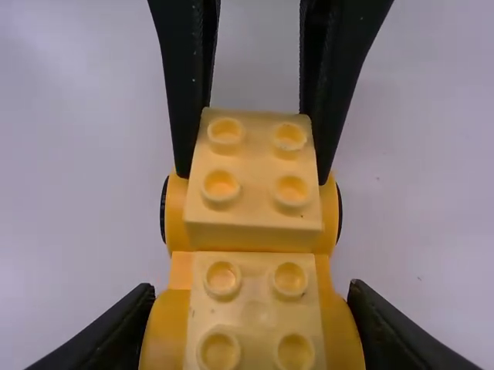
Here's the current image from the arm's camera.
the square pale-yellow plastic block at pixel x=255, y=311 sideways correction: 0.1 cm right
